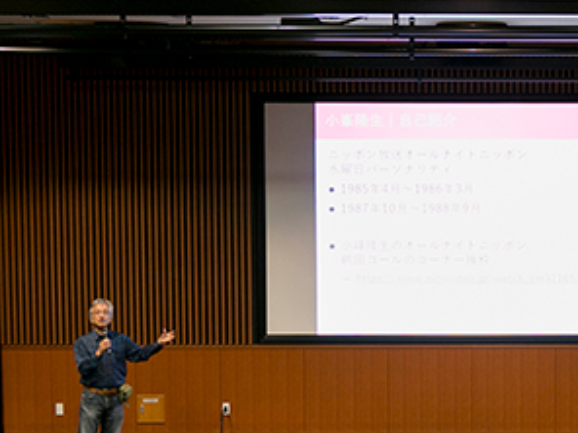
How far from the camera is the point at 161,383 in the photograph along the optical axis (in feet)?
40.2

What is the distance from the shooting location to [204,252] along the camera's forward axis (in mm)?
12247

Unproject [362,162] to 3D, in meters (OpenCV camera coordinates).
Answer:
(0.78, -0.57, 11.81)

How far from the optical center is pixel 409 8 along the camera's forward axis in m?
7.54

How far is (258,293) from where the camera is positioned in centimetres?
1208

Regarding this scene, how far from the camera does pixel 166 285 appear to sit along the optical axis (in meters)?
12.3

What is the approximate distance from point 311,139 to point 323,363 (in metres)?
2.41

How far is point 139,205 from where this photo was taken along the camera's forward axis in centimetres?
1233

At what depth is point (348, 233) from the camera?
38.9 feet

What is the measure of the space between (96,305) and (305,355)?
3061 millimetres

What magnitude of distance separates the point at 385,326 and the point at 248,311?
1.49m

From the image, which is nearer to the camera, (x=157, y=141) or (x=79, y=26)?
(x=79, y=26)

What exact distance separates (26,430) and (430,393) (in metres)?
4.38

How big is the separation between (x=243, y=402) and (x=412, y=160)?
10.4ft

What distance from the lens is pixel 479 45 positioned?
32.2ft

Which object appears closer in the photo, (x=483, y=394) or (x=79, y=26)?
(x=79, y=26)

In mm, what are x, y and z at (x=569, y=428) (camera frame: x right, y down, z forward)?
(2982, 2274, 11562)

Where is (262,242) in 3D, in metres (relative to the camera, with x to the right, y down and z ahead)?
(-0.27, 0.28, 12.08)

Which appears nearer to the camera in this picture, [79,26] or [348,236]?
[79,26]

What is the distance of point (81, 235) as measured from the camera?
12403 millimetres

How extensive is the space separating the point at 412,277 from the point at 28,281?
4147 millimetres
